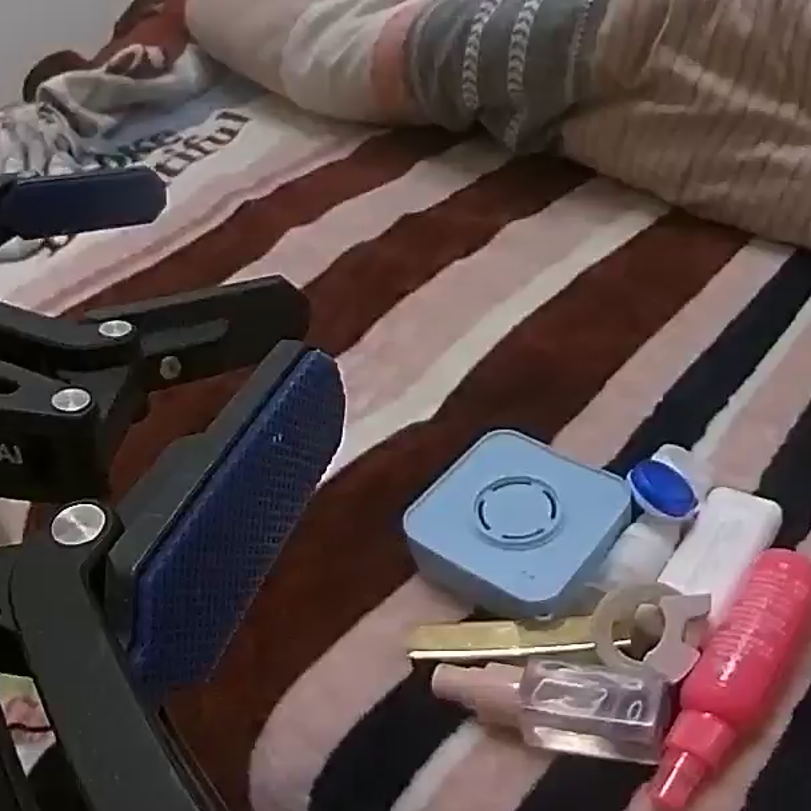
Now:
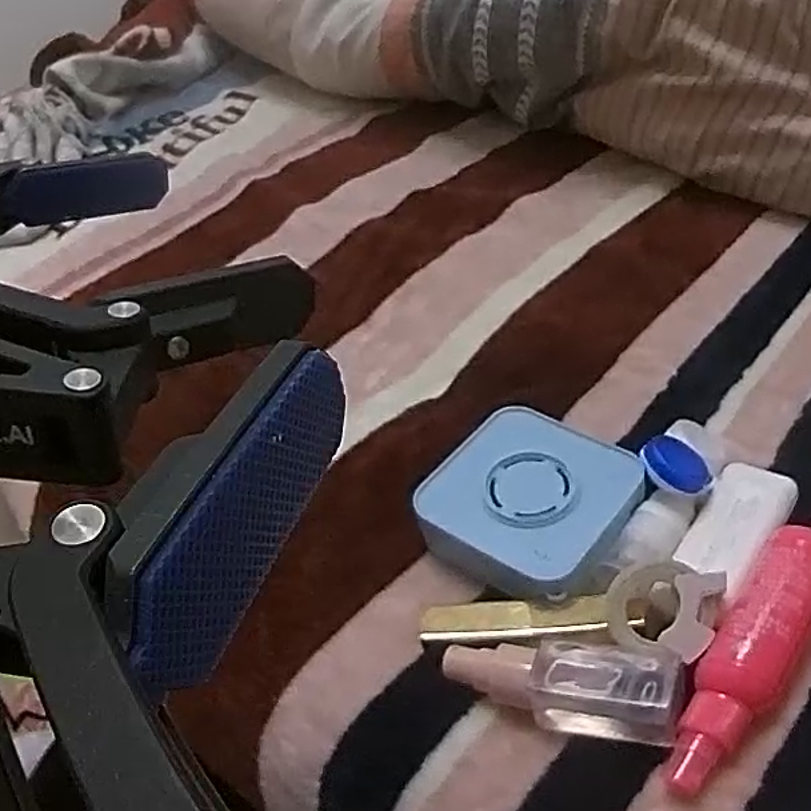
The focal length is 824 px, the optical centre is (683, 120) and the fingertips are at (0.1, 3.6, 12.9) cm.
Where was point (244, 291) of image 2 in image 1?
[236, 312]
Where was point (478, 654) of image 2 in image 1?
[467, 672]
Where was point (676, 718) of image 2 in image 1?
[662, 736]
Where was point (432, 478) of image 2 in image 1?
[421, 500]
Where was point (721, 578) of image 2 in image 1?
[706, 600]
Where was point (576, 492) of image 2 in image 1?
[564, 515]
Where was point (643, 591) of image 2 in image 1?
[629, 612]
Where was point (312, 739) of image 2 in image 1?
[302, 755]
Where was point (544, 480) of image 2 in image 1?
[532, 503]
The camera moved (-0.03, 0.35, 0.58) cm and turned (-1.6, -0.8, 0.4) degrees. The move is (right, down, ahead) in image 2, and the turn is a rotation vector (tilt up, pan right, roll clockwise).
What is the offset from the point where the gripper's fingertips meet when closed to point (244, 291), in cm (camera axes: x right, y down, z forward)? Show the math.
In image 1: (236, 312)
Lens distortion: too large to triangulate
Estimated depth ≈ 15.5 cm
Right of the camera ≈ -9.4 cm
Down from the camera ≈ 3.6 cm
Offset = (right, down, depth) - fingertips = (-9.4, 3.6, 15.5) - (0.1, 3.6, 12.9) = (-9.5, 0.0, 2.6) cm
Between the fingers? no
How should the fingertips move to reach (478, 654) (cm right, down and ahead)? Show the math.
In image 1: (467, 672)
Lens distortion: too large to triangulate
Estimated depth ≈ 25.1 cm
Right of the camera ≈ -7.6 cm
Down from the camera ≈ 19.7 cm
Offset = (right, down, depth) - fingertips = (-7.6, 19.7, 25.1) - (0.1, 3.6, 12.9) = (-7.7, 16.1, 12.2) cm
Between the fingers? no
